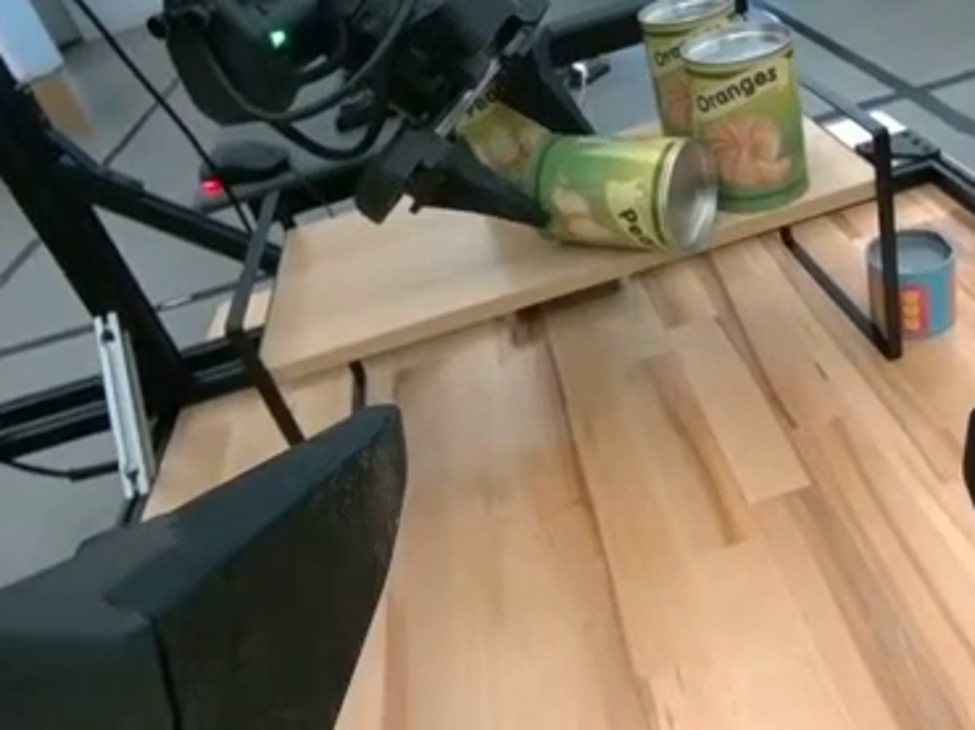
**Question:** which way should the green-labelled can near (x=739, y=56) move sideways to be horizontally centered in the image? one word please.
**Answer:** left

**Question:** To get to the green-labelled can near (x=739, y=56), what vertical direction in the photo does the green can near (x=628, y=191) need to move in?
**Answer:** up

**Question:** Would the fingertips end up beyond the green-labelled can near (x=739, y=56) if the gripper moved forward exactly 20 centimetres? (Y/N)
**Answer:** N

